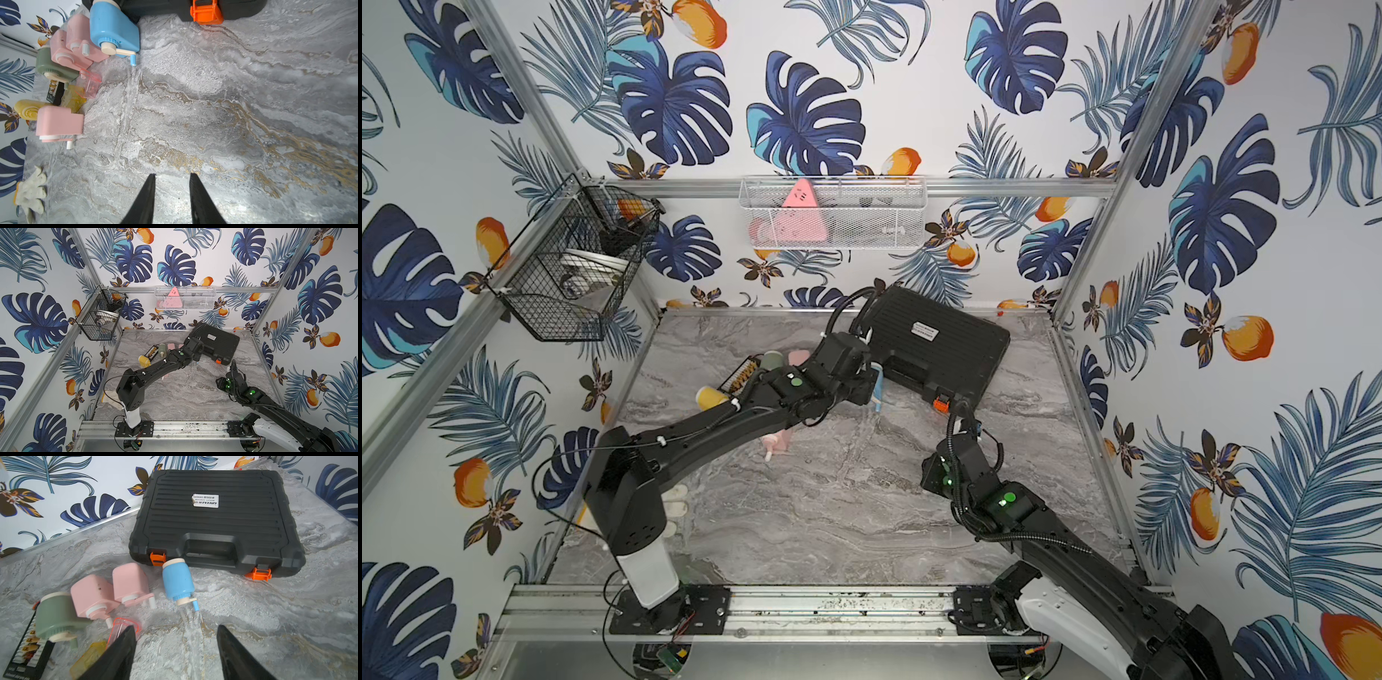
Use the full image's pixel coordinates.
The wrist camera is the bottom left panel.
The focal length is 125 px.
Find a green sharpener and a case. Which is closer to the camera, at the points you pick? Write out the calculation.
Green sharpener: at (56, 617), depth: about 22.4 cm
Case: at (213, 519), depth: about 28.3 cm
Depths: 22.4 < 28.3
Closer to the camera: green sharpener
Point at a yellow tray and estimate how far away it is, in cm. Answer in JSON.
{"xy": [87, 659], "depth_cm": 25.3}
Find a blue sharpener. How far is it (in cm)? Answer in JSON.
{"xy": [178, 580], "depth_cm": 22.9}
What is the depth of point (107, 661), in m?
0.060
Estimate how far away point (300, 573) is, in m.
0.292
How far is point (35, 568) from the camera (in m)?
0.364
